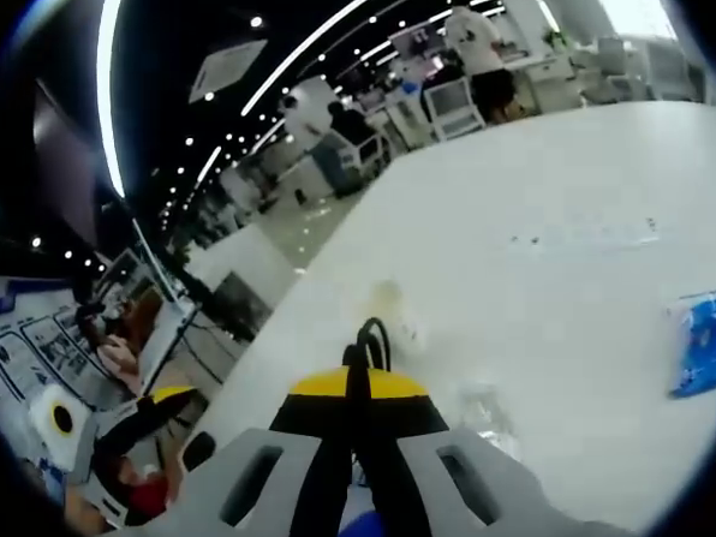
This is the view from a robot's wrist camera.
**Depth of the spot at pixel 249,188 from the viewer?
[a] 11 ft [b] 37 ft [c] 16 ft [d] 25 ft**
c

**does the camera sit more than 25 ft from the spot at pixel 279,119
[a] Yes [b] No**
b

**What's the distance between the spot at pixel 249,188 and the spot at pixel 279,119?
[a] 8 ft [b] 5 ft**
b

**Please compute the straight-line distance between the spot at pixel 210,168 and the spot at pixel 297,202.
[a] 4 ft [b] 7 ft [c] 21 ft [d] 12 ft**
b

**In this image, is the spot at pixel 376,142 over 20 ft away from the camera?
[a] Yes [b] No**
b

**Compute the depth of the spot at pixel 297,202 in camera coordinates.
[a] 8 ft [b] 16 ft**
b

